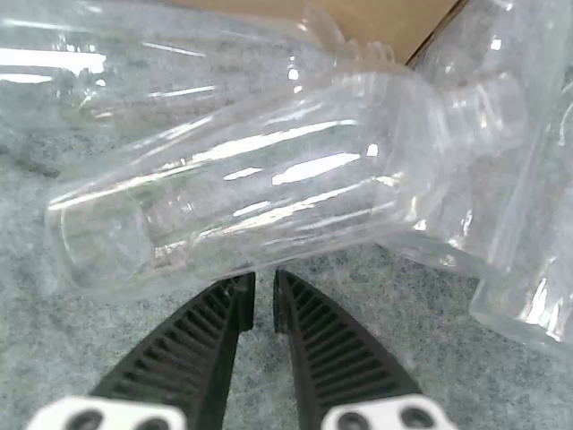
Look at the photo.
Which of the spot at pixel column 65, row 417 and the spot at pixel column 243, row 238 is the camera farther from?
the spot at pixel column 243, row 238
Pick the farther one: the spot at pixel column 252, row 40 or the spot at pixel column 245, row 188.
the spot at pixel column 252, row 40
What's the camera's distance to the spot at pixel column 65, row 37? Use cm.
13.7 centimetres
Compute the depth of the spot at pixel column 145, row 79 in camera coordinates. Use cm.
13.9 centimetres
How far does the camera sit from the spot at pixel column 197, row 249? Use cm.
13.0 centimetres
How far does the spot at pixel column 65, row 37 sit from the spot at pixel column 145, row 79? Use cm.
3.0 centimetres
